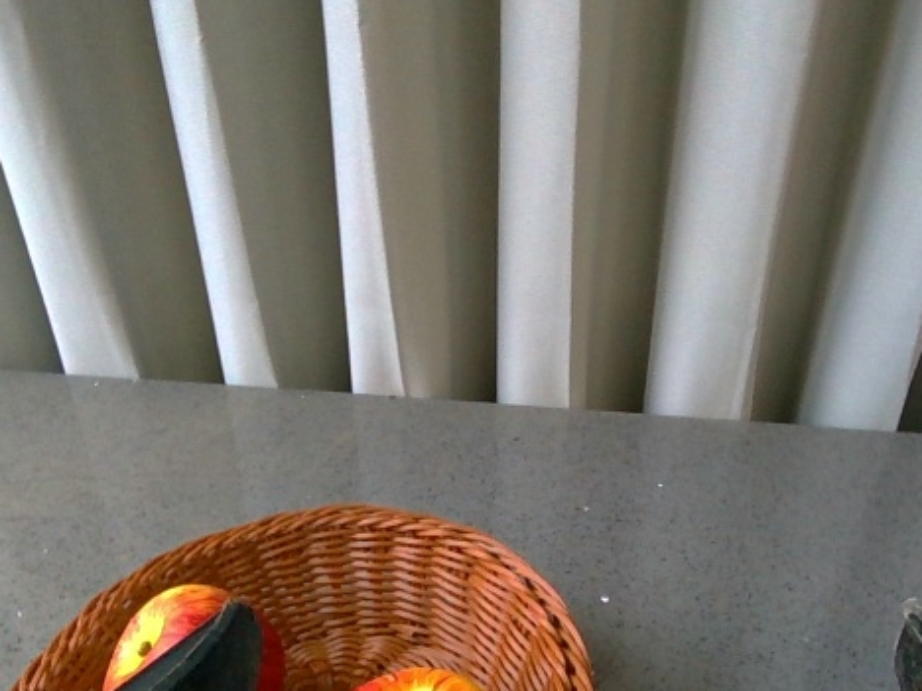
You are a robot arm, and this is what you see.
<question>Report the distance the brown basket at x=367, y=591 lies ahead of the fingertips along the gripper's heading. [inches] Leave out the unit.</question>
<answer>10.3</answer>
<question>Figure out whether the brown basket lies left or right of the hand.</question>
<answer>left</answer>
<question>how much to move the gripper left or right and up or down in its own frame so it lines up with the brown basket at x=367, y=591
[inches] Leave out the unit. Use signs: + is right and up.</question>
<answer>(-3.2, -8.1)</answer>
